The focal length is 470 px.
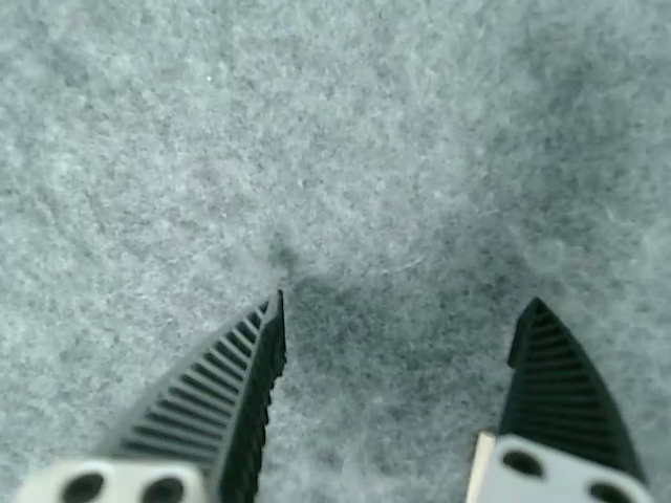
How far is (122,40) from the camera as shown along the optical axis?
0.11 meters

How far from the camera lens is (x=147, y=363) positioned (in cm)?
13.5

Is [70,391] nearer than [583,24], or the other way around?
[583,24]

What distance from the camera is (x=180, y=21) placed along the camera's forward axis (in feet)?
0.37

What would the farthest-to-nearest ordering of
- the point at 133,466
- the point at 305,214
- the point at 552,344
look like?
the point at 305,214, the point at 552,344, the point at 133,466

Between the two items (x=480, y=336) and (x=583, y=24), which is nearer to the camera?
(x=583, y=24)

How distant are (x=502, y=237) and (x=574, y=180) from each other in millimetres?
23

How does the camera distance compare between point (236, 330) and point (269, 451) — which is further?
point (269, 451)

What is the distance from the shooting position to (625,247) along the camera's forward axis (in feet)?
0.42

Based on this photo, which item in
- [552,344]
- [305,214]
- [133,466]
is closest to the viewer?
[133,466]

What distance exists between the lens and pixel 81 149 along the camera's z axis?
0.12 m

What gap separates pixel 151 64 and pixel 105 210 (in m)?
0.04

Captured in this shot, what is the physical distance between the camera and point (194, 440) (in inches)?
3.17

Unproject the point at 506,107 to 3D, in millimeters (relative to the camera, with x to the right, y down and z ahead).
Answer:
(43, -37, 119)

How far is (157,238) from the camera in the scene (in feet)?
0.41

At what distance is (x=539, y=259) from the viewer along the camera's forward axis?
13.0 centimetres

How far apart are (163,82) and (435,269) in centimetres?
8.5

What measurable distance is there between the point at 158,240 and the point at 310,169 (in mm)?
45

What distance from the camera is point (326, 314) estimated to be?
0.435 feet

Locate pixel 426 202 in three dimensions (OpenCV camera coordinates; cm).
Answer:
(2.4, -1.3, 12.5)

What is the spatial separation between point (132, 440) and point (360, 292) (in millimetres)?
69

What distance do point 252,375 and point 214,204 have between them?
4.9cm

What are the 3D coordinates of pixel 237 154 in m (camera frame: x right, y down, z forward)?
(-0.025, -0.025, 0.121)
